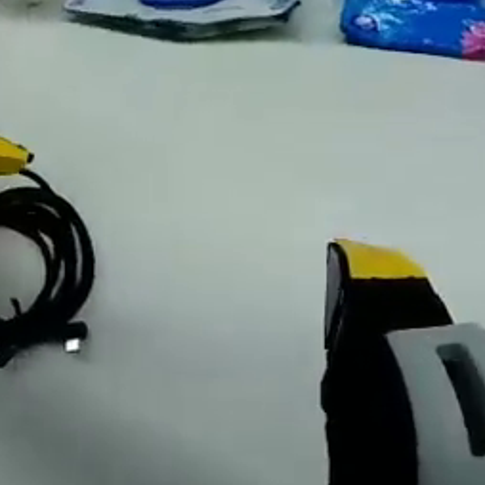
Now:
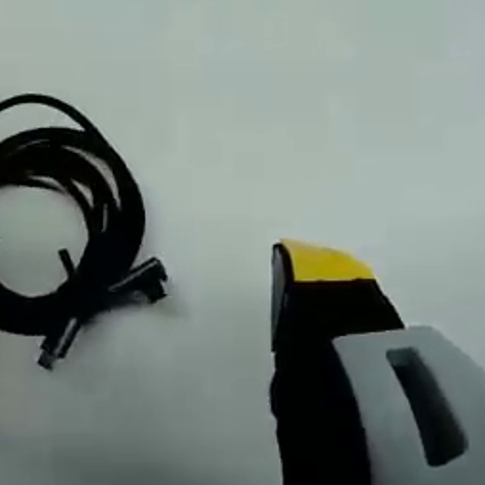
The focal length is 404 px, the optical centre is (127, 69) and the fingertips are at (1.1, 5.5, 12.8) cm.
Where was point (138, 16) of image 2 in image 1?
[144, 100]
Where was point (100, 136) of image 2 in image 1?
[66, 211]
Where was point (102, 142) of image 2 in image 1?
[69, 214]
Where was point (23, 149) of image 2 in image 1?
[15, 204]
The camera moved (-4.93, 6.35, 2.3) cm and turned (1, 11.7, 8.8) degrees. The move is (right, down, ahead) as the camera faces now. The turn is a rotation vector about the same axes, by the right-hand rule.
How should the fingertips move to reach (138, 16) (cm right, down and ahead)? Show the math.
Same point in image 1: (144, 100)
Lens distortion: small
Without the rotation = (144, 100) rotated by (-1, -11.7, -8.8) degrees = (66, 111)
Disparity in y = 111 - 16 = 95 px
Pixels from centre = 111 - 69 = 42 px
Depth = (focal length · move down - pixels from centre · move ahead) / disparity = (404 · 6.35 - 42 · 2.3) / 95 = (2565.4 - 96.6) / 95 = 2468.8 / 95 = 26.0 cm
Right of the camera = (x - centre x) · depth / focal length = (138 - 127) · 26.0 / 404 = 0.7 cm
Down from the camera = (y - centre y) · depth / focal length = (16 - 69) · 26.0 / 404 = -3.4 cm
Offset = (right, down, depth) - fingertips = (0.7, -3.4, 26.0) - (1.1, 5.5, 12.8) = (-0.4, -8.9, 13.2) cm
Between the fingers? no
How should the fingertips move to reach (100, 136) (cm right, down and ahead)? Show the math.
Same point in image 1: (66, 211)
Lens distortion: too large to triangulate
Depth by eye ≈ 17.8 cm
Right of the camera = (x - centre x) · depth / focal length = (100 - 127) · 17.8 / 404 = -1.2 cm
Down from the camera = (y - centre y) · depth / focal length = (136 - 69) · 17.8 / 404 = 3.0 cm
Offset = (right, down, depth) - fingertips = (-1.2, 3.0, 17.8) - (1.1, 5.5, 12.8) = (-2.3, -2.5, 5.0) cm
Between the fingers? no
